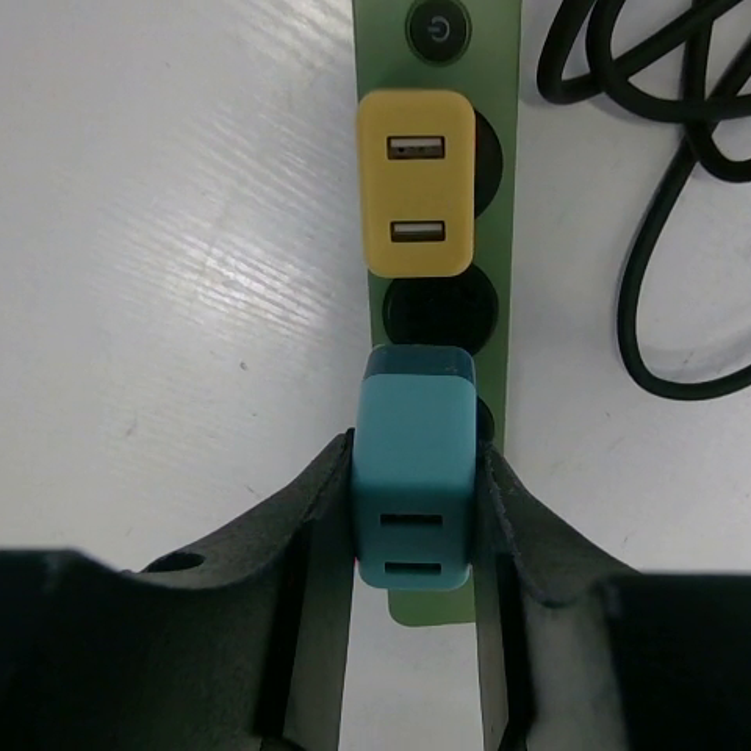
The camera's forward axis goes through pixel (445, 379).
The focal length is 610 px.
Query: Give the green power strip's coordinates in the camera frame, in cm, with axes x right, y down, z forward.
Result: (0.4, -9.1, 16.5)
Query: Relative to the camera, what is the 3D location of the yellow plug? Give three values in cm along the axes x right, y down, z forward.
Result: (-0.7, -5.2, 12.9)
